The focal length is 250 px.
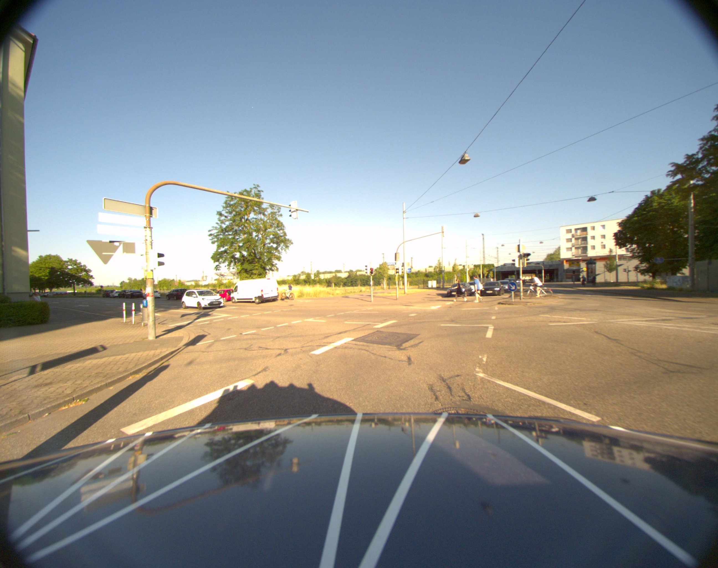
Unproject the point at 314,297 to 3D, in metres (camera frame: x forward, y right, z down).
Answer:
(29.77, -5.37, 1.23)

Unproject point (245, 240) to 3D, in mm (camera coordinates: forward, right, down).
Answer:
(32373, -14757, -5891)

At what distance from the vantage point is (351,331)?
27.9 feet

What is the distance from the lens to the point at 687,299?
1758cm

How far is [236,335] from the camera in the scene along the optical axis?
8.92 m

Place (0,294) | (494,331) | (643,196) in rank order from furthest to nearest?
(643,196)
(0,294)
(494,331)

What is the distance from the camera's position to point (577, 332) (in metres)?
7.03

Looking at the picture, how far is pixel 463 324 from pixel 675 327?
581cm

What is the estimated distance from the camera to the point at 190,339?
8.74 meters

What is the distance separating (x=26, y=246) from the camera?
1471 cm

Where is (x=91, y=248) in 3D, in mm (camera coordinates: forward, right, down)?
(7683, -8199, -1178)

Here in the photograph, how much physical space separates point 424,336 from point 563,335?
3628 mm

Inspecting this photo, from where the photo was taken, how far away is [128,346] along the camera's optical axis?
783cm

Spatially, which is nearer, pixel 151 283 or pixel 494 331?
pixel 494 331

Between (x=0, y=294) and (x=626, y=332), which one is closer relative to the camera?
(x=626, y=332)

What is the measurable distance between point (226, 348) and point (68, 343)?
19.5 ft

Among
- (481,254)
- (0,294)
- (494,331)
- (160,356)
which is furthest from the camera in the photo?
(481,254)

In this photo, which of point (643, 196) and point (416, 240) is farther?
point (643, 196)

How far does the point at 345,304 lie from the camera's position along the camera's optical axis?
20.7m

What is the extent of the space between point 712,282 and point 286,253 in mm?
44823

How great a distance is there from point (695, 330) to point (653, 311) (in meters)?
6.73

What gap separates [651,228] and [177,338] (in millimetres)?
53735

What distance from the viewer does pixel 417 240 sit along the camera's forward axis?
2189cm
